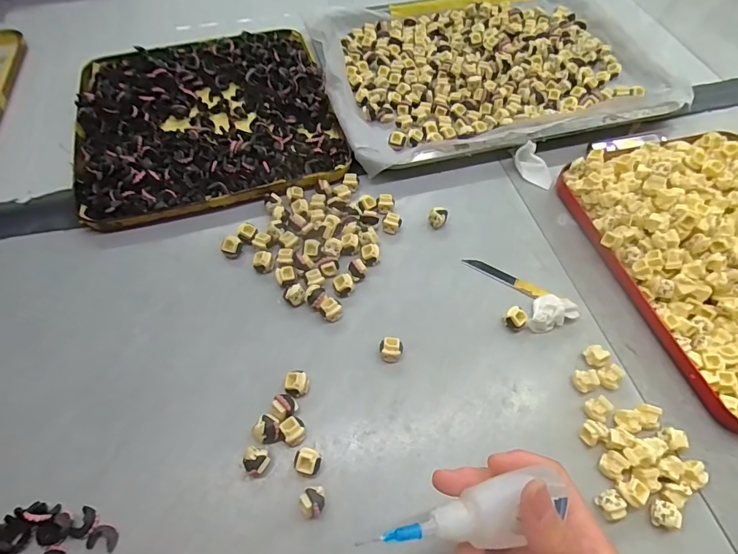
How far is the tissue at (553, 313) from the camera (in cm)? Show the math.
Edges: (531, 315), (579, 314)
Real span ≈ 3.7 cm
Span in pixels = sqrt((579 - 531)^2 + (315 - 314)^2) = 48 px
Focal length ≈ 430 px
Distance from the camera = focal length * real span / span in pixels = 430 * 3.7 / 48 = 33.1 cm
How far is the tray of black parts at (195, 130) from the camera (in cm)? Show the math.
Edges: (73, 190), (342, 130)
Real span ≈ 27.3 cm
Span in pixels = sqrt((342 - 73)^2 + (190 - 130)^2) = 276 px
Distance from the camera = focal length * real span / span in pixels = 430 * 27.3 / 276 = 42.5 cm
